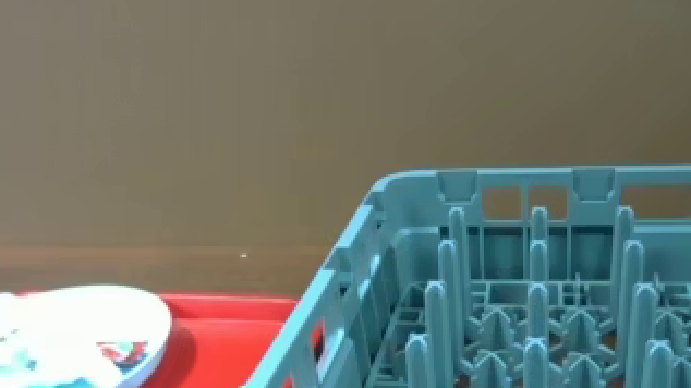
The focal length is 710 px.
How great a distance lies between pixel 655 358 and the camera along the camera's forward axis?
0.28 metres

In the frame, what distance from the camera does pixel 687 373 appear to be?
365 millimetres

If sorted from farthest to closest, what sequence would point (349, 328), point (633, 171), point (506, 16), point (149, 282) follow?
point (149, 282) > point (506, 16) > point (633, 171) > point (349, 328)

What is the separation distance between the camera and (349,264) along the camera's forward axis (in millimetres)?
403

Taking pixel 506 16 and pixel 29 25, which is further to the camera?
pixel 29 25

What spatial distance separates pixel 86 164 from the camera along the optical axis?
0.70 metres

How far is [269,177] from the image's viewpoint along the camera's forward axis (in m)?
0.66

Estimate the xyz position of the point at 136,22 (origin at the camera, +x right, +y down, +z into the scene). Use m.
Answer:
(-0.173, -0.142, 0.636)

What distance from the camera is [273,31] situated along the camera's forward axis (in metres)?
0.61

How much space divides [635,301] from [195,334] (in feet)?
1.03

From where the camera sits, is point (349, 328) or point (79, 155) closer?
point (349, 328)

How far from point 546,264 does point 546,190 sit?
69 millimetres

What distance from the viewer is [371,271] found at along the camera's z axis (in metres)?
0.45

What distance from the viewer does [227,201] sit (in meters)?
0.67

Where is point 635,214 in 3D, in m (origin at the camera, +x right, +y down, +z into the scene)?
(0.216, 0.015, 0.508)

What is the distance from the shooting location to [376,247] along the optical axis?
1.509 ft

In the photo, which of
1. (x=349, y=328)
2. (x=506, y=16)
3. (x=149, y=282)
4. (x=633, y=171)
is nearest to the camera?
(x=349, y=328)

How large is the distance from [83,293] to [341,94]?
0.851ft

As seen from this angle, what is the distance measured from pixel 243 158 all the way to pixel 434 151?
173 millimetres

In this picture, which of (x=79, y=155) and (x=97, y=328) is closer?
(x=97, y=328)

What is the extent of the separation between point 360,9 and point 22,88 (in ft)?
1.06

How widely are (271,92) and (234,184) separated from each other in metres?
0.10

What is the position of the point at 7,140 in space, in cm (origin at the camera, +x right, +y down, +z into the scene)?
(-31.3, -4.7, 70.7)
